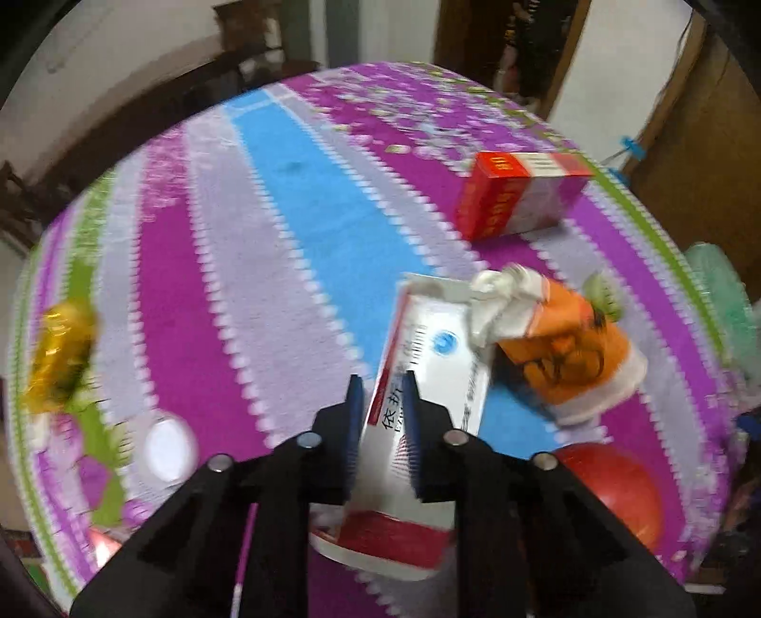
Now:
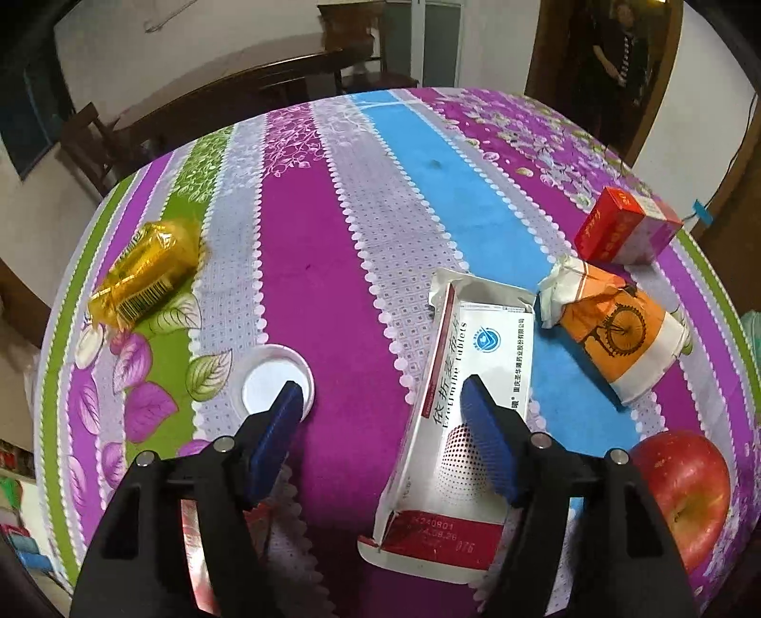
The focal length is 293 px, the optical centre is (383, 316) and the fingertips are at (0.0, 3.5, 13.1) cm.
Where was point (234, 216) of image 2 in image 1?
[118, 276]
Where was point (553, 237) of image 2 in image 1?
[425, 222]
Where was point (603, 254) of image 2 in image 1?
[487, 230]
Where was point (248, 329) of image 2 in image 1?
[139, 393]
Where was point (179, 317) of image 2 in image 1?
[90, 392]
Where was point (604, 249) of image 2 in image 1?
[487, 225]
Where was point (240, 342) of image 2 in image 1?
[136, 408]
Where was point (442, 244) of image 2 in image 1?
[287, 265]
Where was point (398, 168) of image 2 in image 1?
[256, 182]
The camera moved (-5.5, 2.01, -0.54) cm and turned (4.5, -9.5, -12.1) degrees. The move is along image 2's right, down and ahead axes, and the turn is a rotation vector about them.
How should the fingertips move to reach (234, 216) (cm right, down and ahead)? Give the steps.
In image 1: (118, 276)
Lens distortion: too large to triangulate
Depth ≈ 19.5 cm
Right of the camera ≈ -11.5 cm
Down from the camera ≈ -7.7 cm
Offset = (right, down, depth) - fingertips = (-11.5, -7.7, 19.5) - (0.0, 3.5, 13.1) = (-11.5, -11.2, 6.4) cm
Between the fingers? no
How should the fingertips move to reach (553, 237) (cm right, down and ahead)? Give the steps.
In image 1: (425, 222)
Lens distortion: too large to triangulate
Depth ≈ 17.6 cm
Right of the camera ≈ 12.1 cm
Down from the camera ≈ -5.6 cm
Offset = (right, down, depth) - fingertips = (12.1, -5.6, 17.6) - (0.0, 3.5, 13.1) = (12.1, -9.1, 4.5) cm
Between the fingers? no
